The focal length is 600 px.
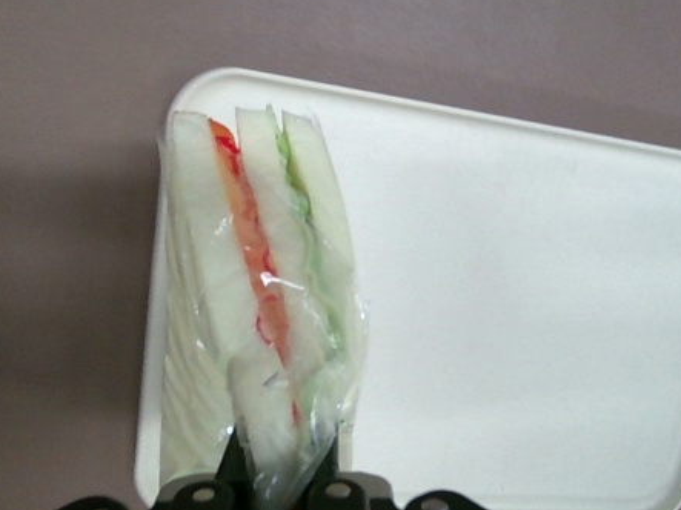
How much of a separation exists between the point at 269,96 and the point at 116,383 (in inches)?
7.30

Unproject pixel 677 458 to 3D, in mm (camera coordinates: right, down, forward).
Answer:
(245, 149, 425)

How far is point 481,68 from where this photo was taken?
33.1 cm

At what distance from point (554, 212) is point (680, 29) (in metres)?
0.13

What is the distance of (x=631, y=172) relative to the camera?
0.36 m

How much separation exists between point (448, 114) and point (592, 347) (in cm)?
18.5

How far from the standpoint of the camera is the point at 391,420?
1.242 feet

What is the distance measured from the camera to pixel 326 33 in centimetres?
31.4

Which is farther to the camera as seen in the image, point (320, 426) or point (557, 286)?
point (557, 286)

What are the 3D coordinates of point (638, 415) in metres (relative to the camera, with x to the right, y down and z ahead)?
(0.209, 0.112, 0.409)

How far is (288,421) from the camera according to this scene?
5.53 inches

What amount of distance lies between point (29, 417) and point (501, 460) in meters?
0.29

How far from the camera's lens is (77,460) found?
35.6 centimetres

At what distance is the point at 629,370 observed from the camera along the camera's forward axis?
39.8 cm

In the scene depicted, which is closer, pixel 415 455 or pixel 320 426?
pixel 320 426

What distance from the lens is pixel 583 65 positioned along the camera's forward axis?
339 millimetres

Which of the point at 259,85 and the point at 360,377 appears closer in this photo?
the point at 259,85

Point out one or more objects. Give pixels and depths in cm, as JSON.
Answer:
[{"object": "wrapped sandwich", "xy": [265, 315], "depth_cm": 15.2}]
